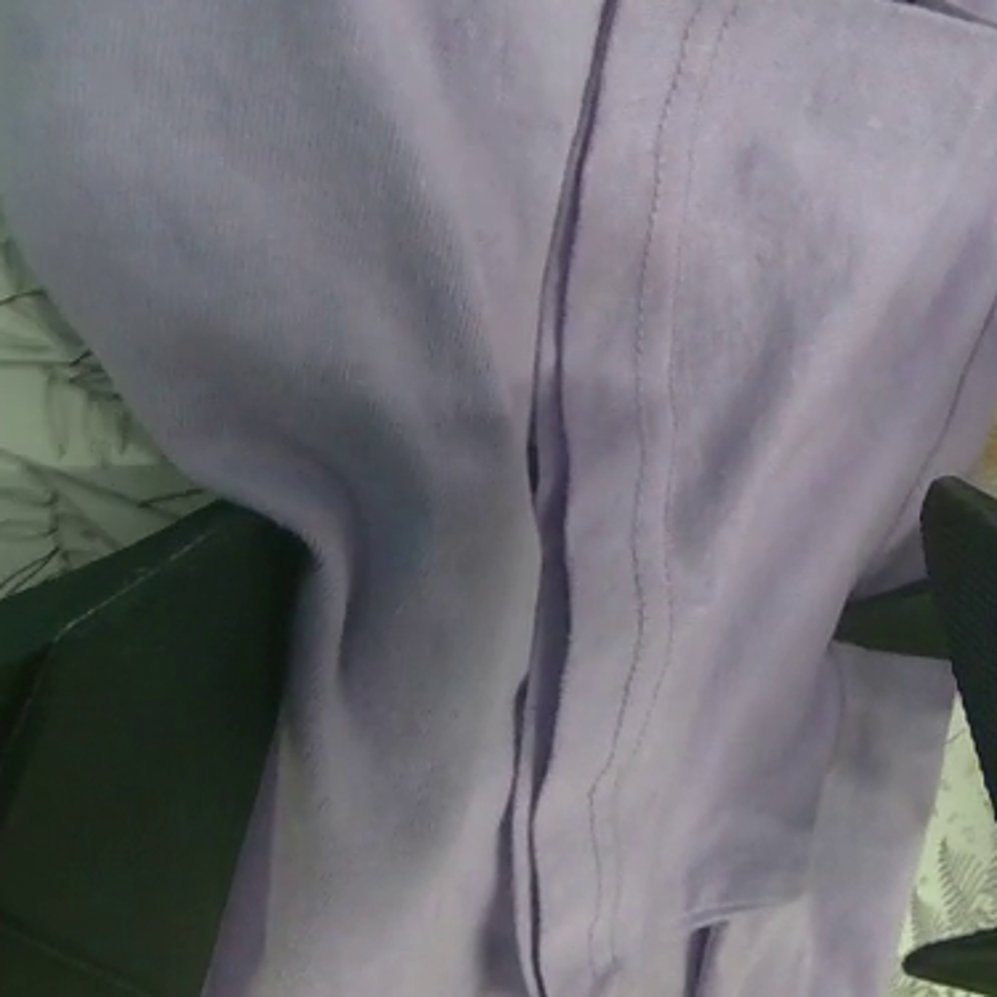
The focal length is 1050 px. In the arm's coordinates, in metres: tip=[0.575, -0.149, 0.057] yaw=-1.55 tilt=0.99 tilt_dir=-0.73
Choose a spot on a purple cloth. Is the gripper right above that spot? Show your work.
Purple cloth: at (469, 120)
Where the gripper would land: (528, 466)
Offset right in the image ~ -0.011 m
Offset up in the image ~ 0.051 m
Image right, in the arm's axes = (cos(yaw), sin(yaw)) = (cos(-1.55), sin(-1.55)) = (0.021, -1.000)
Image up, in the arm's axes = (-sin(yaw), cos(yaw)) = (1.000, 0.021)
Move = offset right * image right + offset up * image up = -0.011 * (0.021, -1.000) + 0.051 * (1.000, 0.021) = (0.051, 0.012) m
Target = tip + move = (0.575, -0.149) + (0.051, 0.012) = (0.626, -0.137) m
Distance to move = sqrt(0.051**2 + 0.012**2) = 0.052 m
Lined up (within 0.02 m)? 0.052 >= 0.02, so no
